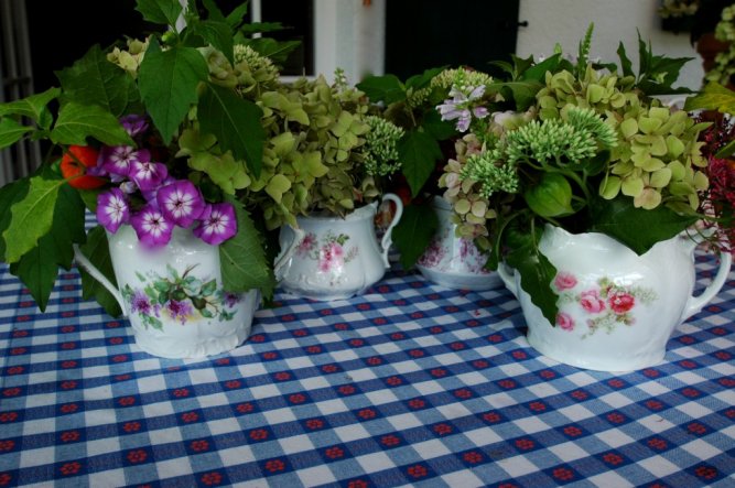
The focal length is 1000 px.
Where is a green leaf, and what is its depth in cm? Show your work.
Position in the image: (637, 223)
Endpoints: (592, 217), (696, 220)
Size in the image = √((696 - 592)² + (220 - 217)²) = 104 px
Physical size ≈ 7.3 cm
Distance = focal length × physical size / size in the image = 1000 × 7.3 / 104 = 70.2 cm
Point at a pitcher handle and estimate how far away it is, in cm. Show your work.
Position in the image: (390, 227)
Endpoints: (386, 268), (396, 195)
Size in the image = √((396 - 386)² + (268 - 195)²) = 74 px
Physical size ≈ 6.5 cm
Distance = focal length × physical size / size in the image = 1000 × 6.5 / 74 = 87.8 cm
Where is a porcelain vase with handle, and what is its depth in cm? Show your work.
Position in the image: (175, 295)
Endpoints: (76, 251), (244, 339)
Size in the image = √((244 - 76)² + (339 - 251)²) = 190 px
Physical size ≈ 13.9 cm
Distance = focal length × physical size / size in the image = 1000 × 13.9 / 190 = 73.2 cm
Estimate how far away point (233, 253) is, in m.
0.72
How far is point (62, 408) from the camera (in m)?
0.68
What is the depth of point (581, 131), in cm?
67.7
